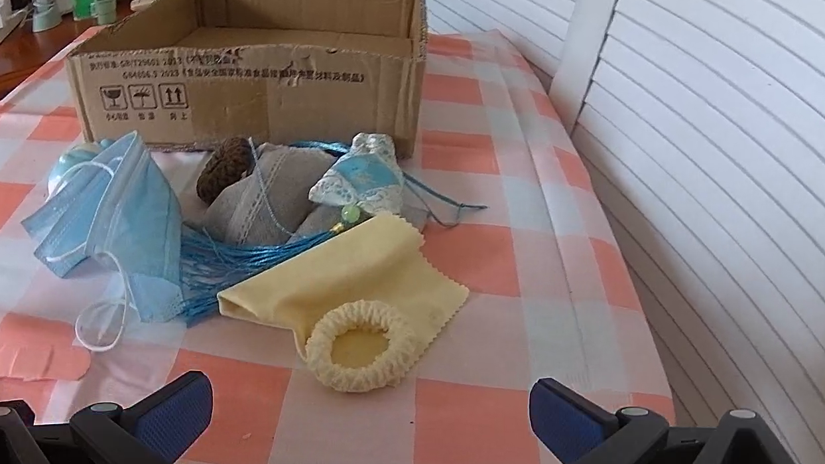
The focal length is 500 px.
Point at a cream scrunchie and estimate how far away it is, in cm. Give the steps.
Location: (376, 317)
Opposite edges: (305, 359), (414, 333)
Size in the image = √((414 - 305)² + (359 - 333)²) = 112 px
True size ≈ 4.8 cm
Depth = focal length × true size / size in the image = 500 × 4.8 / 112 = 21.4 cm
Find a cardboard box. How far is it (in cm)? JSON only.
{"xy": [269, 59], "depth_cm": 28.2}
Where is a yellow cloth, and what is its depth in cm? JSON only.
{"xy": [376, 260], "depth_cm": 23.4}
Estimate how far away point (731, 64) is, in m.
0.273
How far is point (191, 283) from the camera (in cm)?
24.0
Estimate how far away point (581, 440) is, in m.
0.100
